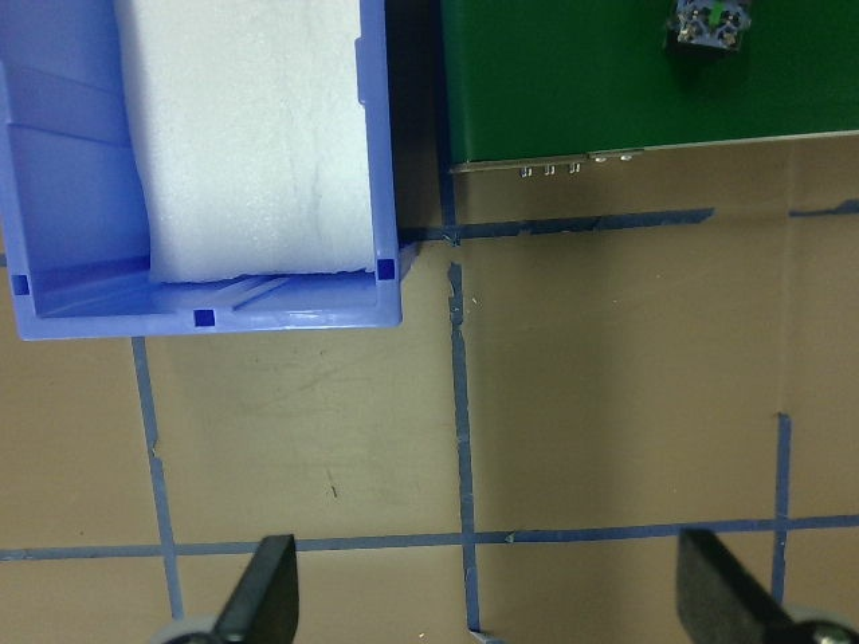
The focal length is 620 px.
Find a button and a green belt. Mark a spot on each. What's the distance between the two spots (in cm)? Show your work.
Button: at (706, 23), depth ~ 34.5 cm
Green belt: at (577, 79), depth ~ 35.4 cm
Difference across the image ~ 7.5 cm
Depth difference = 35.4 - 34.5 = 0.9 cm
Distance = sqrt(difference across the image**2 + depth difference**2) = sqrt(7.5**2 + 0.9**2) = 7.6 cm
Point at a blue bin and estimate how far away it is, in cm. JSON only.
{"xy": [203, 318], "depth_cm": 31.9}
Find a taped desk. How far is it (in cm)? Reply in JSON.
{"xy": [605, 374], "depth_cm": 46.1}
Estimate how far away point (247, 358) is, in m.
0.468
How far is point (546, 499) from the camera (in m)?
0.482
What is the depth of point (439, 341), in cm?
46.1
